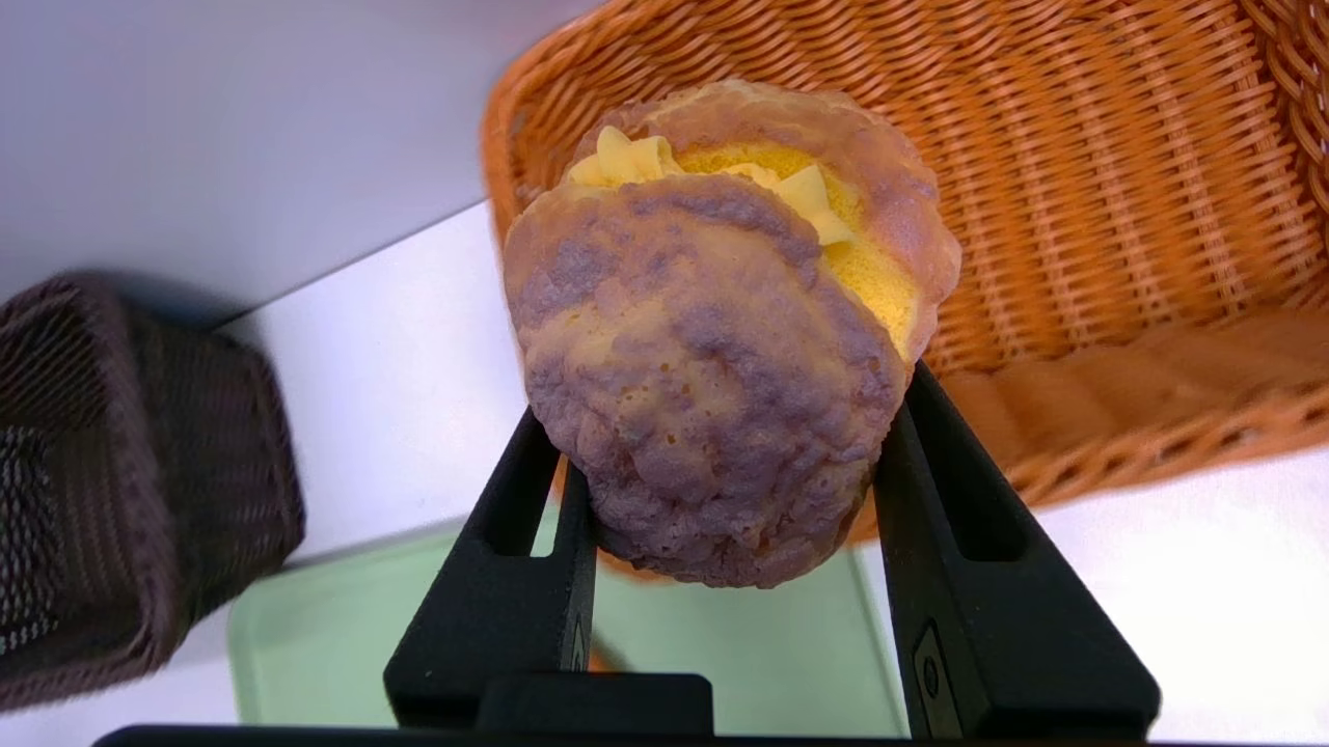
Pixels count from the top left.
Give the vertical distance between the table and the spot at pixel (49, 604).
It's 1.9 cm up.

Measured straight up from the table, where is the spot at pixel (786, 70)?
Its height is 4.5 cm.

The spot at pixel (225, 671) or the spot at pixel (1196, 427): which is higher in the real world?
It's the spot at pixel (1196, 427).

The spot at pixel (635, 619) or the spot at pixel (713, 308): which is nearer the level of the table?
It's the spot at pixel (635, 619).

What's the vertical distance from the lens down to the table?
It's 29.5 cm up.

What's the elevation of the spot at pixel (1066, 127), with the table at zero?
It's 1.8 cm up.

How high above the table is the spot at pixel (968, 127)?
Its height is 1.8 cm.

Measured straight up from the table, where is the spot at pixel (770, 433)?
Its height is 20.4 cm.

